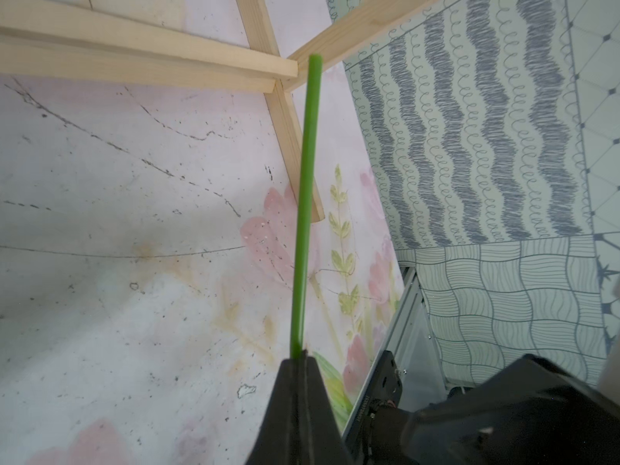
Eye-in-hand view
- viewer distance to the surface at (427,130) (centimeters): 46
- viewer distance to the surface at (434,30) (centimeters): 40
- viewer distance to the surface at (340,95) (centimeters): 39
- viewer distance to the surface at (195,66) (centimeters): 17
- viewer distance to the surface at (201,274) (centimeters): 19
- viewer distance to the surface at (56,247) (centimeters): 12
